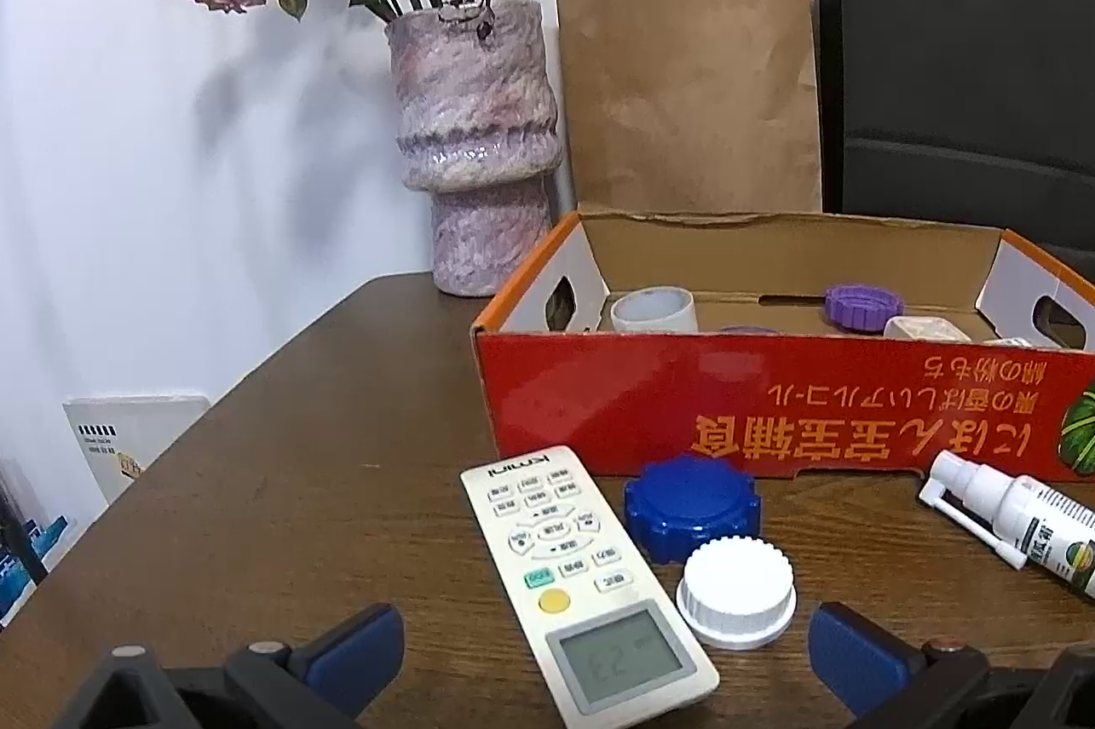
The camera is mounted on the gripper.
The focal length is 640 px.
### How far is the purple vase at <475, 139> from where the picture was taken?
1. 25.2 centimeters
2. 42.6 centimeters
2. 42.6 centimeters

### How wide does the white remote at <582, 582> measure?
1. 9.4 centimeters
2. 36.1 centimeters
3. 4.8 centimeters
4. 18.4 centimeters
3. 4.8 centimeters

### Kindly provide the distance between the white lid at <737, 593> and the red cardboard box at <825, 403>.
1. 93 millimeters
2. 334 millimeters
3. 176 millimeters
1. 93 millimeters

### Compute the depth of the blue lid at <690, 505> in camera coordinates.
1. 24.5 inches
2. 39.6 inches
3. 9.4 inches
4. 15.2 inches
3. 9.4 inches

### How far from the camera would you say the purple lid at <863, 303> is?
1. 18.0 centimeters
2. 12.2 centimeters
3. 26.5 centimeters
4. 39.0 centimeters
4. 39.0 centimeters

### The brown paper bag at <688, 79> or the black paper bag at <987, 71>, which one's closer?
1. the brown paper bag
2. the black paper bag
2. the black paper bag

